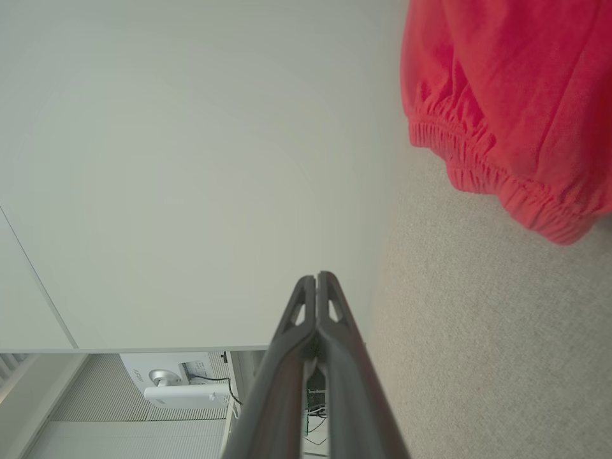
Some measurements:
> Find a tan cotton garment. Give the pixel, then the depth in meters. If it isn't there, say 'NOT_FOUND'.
NOT_FOUND
> Can you see the garment? (Y/N)
Y
